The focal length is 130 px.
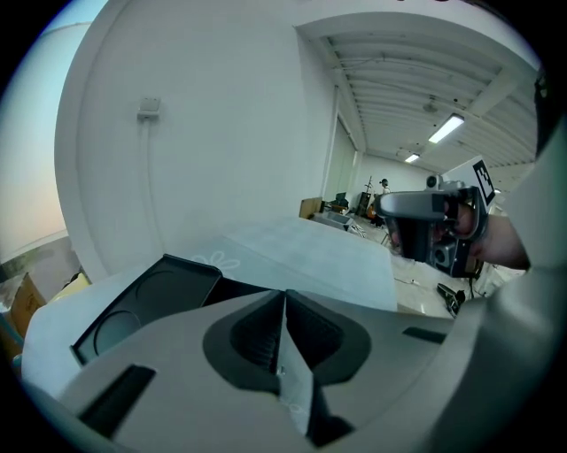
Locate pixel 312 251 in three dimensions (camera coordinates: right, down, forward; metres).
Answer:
(0.103, 0.091, 0.445)

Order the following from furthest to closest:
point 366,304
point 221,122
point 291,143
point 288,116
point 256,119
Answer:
point 291,143, point 288,116, point 256,119, point 221,122, point 366,304

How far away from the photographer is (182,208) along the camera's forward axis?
52.8 centimetres

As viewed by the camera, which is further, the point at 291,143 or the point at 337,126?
the point at 337,126

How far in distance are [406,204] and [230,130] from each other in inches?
30.59

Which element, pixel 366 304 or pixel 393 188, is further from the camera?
pixel 393 188

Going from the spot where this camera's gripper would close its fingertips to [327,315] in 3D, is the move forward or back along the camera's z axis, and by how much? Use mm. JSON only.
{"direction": "back", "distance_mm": 44}

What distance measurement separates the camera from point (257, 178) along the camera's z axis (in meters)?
0.849

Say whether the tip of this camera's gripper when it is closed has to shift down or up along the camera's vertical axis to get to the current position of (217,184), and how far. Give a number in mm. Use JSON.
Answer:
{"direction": "up", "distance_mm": 265}

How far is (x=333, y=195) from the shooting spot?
3.164m

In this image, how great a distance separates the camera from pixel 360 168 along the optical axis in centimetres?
436.5

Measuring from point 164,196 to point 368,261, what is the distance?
83.6 cm

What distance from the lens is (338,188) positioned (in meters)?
3.412

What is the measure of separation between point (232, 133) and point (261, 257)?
64.8cm

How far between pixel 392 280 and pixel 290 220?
522 mm

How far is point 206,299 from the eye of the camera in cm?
17.4

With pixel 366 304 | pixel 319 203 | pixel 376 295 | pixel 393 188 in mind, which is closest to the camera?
pixel 366 304

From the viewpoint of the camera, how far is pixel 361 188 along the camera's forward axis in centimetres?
447.5

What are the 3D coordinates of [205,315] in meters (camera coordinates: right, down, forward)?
(-0.044, 0.052, 0.062)

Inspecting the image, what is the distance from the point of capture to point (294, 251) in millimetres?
437

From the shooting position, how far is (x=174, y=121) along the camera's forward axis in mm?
367

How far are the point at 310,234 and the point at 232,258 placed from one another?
0.338m

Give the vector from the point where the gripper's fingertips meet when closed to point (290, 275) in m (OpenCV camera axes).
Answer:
(0.013, 0.077, 0.221)

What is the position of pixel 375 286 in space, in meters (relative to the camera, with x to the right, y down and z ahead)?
(0.255, 0.168, 0.304)

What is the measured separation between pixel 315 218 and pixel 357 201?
3.918 m

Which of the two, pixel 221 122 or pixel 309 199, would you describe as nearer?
pixel 221 122

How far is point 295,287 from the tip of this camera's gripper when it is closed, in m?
0.208
